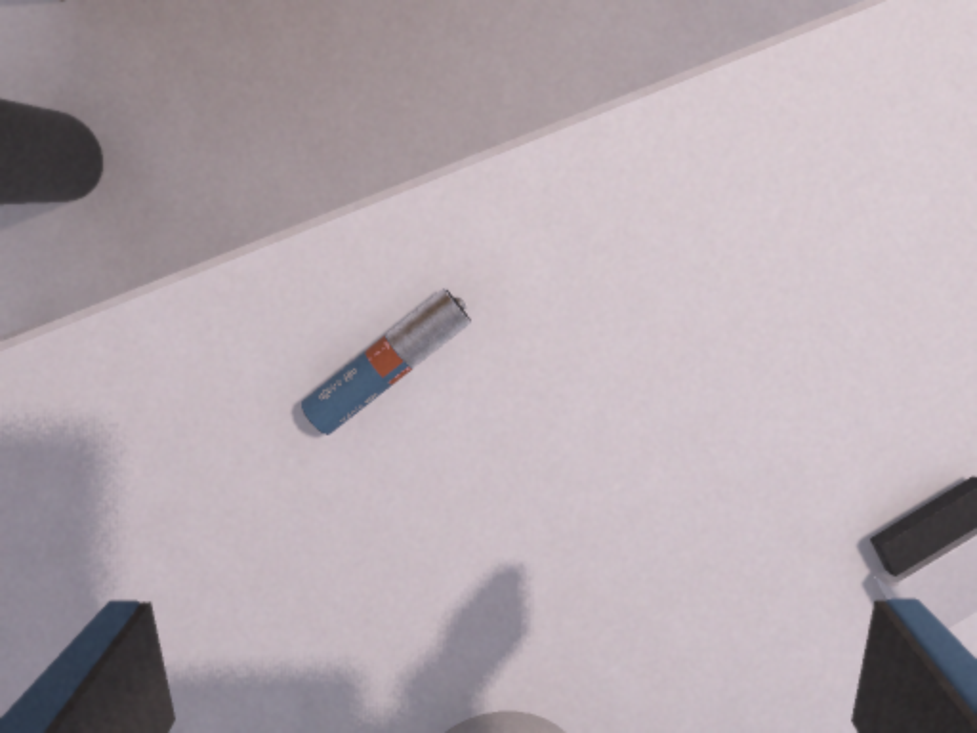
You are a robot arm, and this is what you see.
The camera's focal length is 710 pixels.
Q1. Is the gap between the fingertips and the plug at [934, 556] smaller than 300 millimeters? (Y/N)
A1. Y

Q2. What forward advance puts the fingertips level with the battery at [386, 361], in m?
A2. 0.074 meters

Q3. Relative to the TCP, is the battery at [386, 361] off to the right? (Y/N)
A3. N

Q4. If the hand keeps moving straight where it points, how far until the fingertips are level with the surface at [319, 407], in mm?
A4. 72 millimeters

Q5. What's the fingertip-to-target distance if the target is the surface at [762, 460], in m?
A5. 0.118 meters

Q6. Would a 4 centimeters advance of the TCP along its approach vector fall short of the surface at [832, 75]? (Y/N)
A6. Y

